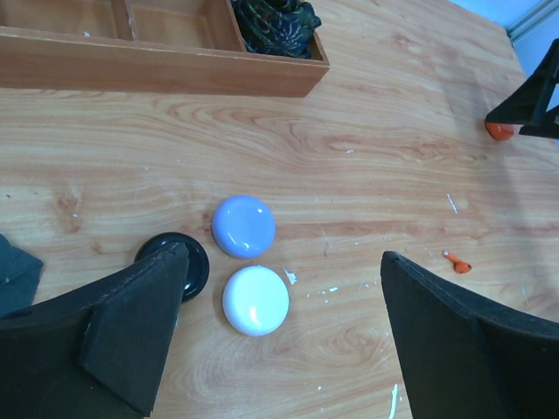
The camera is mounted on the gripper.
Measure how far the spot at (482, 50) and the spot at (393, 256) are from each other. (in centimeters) 68.0 cm
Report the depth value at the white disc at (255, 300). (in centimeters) 24.2 cm
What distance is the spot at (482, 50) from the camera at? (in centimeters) 63.5 cm
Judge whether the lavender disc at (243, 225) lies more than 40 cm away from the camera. no
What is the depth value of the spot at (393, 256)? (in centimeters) 13.2 cm
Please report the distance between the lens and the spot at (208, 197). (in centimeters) 27.7 cm
